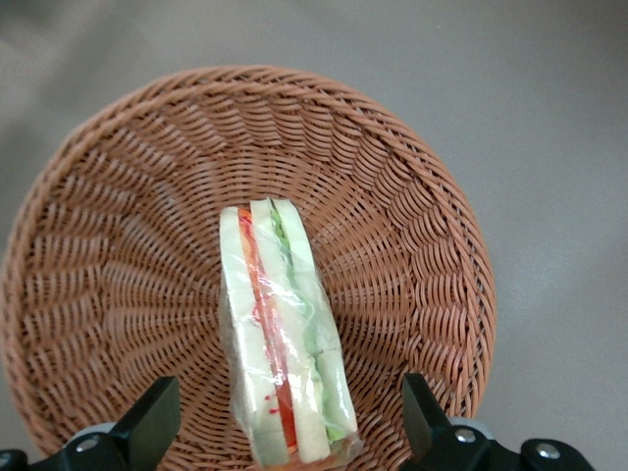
Input: Is the point at (152, 201) out past 10 centimeters from the camera? (Y/N)
Output: Y
Input: Is the point at (309, 125) out past 60 centimeters from the camera? (Y/N)
Output: N
Input: Is the point at (433, 58) out past 41 centimeters from the camera? (Y/N)
Output: N
Input: Is the point at (372, 88) out past 10 centimeters from the camera? (Y/N)
Output: Y
Input: Is the point at (61, 419) out past 20 centimeters from the camera? (Y/N)
Output: Y
